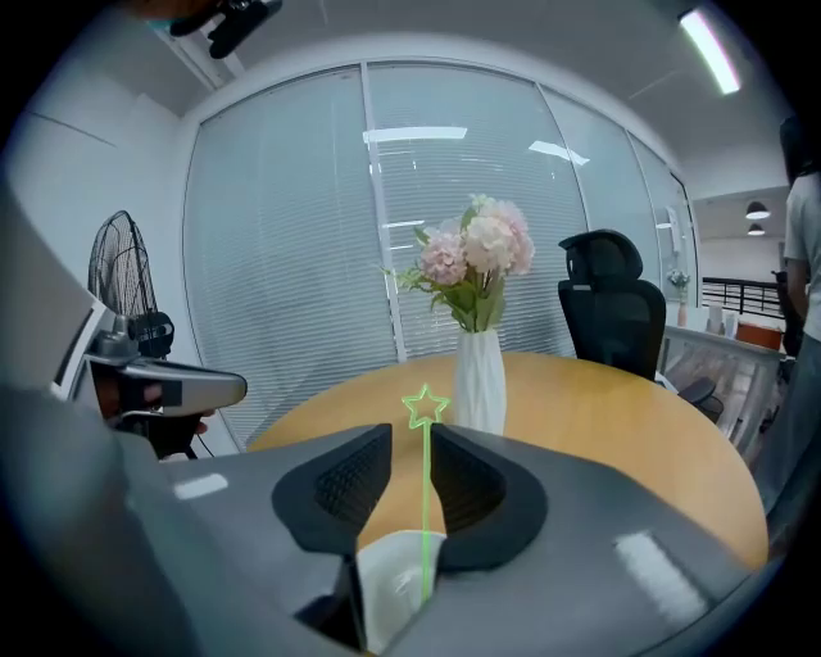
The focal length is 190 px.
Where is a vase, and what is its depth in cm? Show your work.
Location: (480, 393)
Endpoints: (454, 382), (504, 382)
Apparent size = 504 - 454 = 50 px
True size: about 6.1 cm
Distance = focal length * true size / apparent size = 190 * 6.1 / 50 = 23.2 cm
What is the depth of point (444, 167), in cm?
69.6
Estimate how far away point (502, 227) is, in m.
0.127
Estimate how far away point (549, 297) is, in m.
0.830
